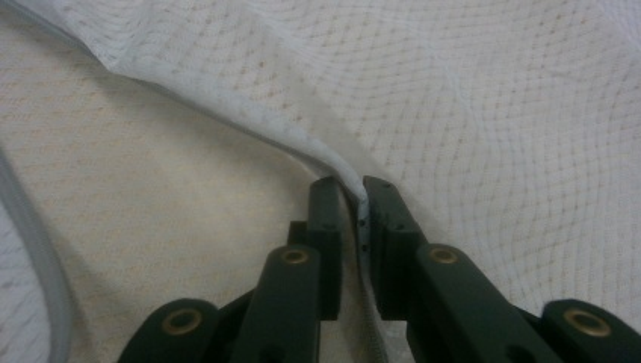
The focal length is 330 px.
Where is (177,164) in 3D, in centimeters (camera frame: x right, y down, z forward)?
(-5.0, -0.6, 11.6)

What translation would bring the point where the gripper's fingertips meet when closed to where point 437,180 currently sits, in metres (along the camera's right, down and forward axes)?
(0.040, -0.009, 0.023)

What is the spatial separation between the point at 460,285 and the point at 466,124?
9.8 cm

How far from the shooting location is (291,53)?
0.134 m

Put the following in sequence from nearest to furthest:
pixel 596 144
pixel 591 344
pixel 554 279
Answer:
pixel 591 344 < pixel 554 279 < pixel 596 144

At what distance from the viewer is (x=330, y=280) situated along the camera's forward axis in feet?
0.254

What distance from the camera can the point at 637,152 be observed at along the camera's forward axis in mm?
154

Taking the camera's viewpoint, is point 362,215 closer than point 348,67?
Yes

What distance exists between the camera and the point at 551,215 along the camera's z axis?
13.9cm

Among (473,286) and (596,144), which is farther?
(596,144)

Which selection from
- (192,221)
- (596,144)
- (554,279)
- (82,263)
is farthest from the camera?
(596,144)

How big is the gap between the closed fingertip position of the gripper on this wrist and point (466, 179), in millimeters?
59

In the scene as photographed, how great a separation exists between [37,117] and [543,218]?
0.198 meters

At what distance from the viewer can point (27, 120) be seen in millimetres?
111

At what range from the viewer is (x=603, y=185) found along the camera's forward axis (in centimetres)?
14.6

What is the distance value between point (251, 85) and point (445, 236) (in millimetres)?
98

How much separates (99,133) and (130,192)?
0.027m

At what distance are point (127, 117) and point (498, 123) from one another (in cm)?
15.5

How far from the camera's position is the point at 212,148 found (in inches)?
4.05

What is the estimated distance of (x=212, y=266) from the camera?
0.344 ft

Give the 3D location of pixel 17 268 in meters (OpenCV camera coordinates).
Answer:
(-0.074, 0.021, 0.080)

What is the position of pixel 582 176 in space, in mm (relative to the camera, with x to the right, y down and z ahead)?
(118, -3, 145)

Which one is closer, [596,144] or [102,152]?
[102,152]

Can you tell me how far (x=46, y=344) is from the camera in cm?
7.7

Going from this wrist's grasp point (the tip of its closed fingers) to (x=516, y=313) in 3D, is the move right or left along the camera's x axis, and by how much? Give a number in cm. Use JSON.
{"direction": "right", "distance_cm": 2.4}

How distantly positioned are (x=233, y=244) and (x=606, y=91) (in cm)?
18.9

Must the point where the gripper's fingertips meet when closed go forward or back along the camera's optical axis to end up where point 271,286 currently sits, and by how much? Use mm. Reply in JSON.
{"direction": "back", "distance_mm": 52}
